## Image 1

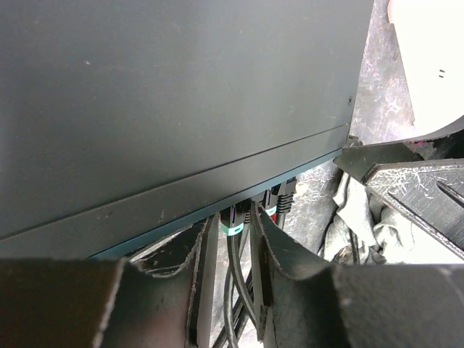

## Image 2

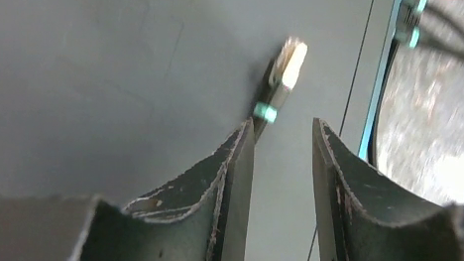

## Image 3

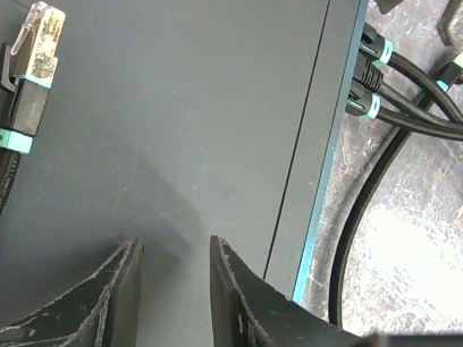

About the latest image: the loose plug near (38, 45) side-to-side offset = 1.5 inches to the left
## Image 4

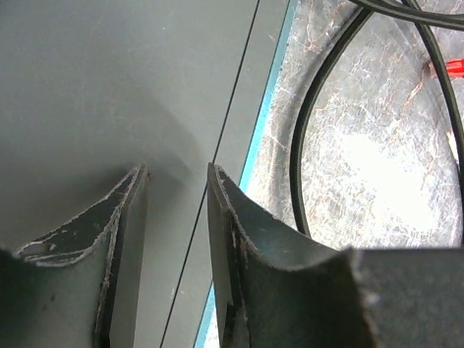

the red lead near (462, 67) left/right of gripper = Right
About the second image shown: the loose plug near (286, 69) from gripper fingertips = 2.5 inches
